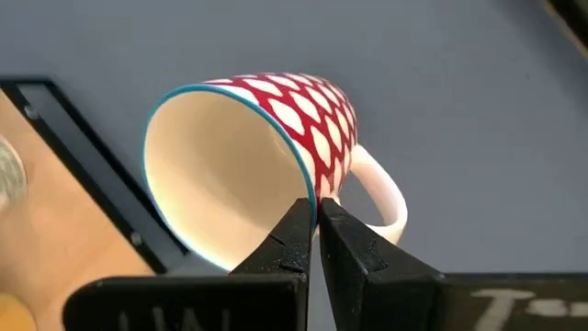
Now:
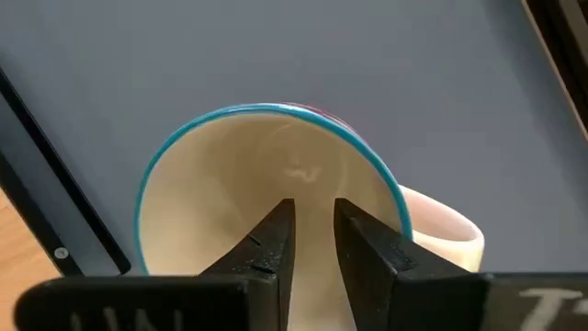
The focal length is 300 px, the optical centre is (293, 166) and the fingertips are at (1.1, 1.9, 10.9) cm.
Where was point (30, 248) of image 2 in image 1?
[111, 236]
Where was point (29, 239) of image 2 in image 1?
[109, 227]
